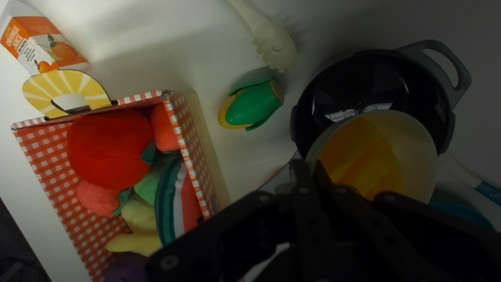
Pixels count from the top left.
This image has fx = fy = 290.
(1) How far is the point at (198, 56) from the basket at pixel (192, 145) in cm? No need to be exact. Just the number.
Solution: 11
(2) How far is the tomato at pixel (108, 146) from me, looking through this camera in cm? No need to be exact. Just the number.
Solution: 27
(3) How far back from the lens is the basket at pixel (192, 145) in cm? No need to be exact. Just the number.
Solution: 28
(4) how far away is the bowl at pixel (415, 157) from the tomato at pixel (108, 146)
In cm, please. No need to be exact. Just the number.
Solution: 25
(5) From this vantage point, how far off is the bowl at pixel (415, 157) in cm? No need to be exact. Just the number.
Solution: 19
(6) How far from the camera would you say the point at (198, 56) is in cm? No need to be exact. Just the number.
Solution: 32
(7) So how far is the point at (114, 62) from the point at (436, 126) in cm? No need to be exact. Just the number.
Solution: 34
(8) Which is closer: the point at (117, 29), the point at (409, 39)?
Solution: point at (409, 39)
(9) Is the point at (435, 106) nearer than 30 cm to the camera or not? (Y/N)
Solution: Y
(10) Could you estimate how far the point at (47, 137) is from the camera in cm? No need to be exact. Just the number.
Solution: 33
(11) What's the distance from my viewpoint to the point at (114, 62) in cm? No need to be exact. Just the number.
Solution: 34
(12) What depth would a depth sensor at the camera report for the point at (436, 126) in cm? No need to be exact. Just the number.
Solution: 23
